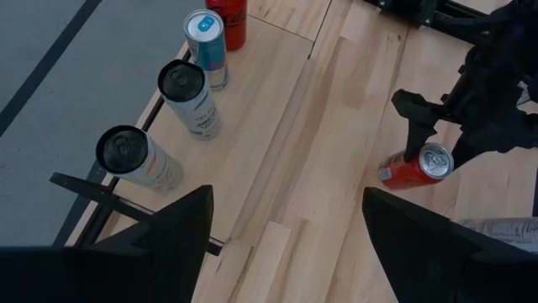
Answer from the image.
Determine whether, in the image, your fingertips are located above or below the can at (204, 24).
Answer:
The fingertips appear below the can at (204, 24) in the image.
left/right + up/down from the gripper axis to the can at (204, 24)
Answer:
About 100 mm to the left and 95 mm up.
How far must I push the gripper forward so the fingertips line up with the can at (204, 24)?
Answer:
Estimated 304 mm.
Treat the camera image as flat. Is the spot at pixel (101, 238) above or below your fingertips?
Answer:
The spot at pixel (101, 238) appears below the fingertips in the camera image.
